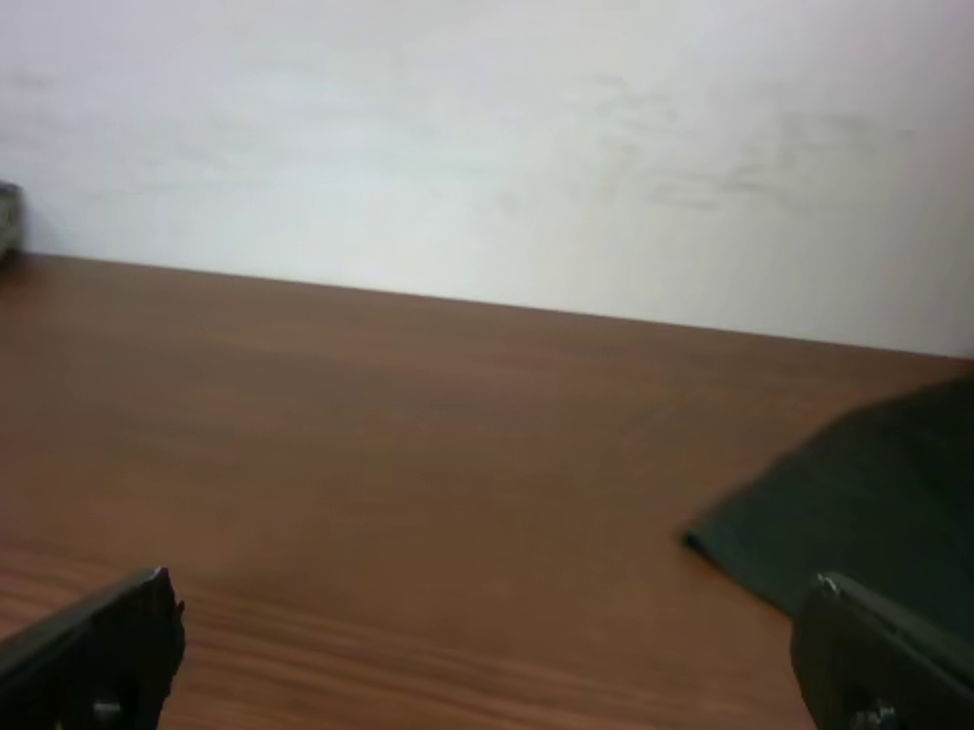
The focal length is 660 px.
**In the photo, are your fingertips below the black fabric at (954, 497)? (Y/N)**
Y.

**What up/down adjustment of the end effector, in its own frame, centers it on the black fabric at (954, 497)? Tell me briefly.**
You'd move 0.168 metres down.

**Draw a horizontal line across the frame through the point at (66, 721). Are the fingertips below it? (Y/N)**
N.

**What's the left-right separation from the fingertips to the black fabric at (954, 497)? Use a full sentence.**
The lateral shift required before the jaws line up with the black fabric at (954, 497) is 0.282 metres right.

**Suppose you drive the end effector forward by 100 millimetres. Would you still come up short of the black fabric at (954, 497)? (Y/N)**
Y

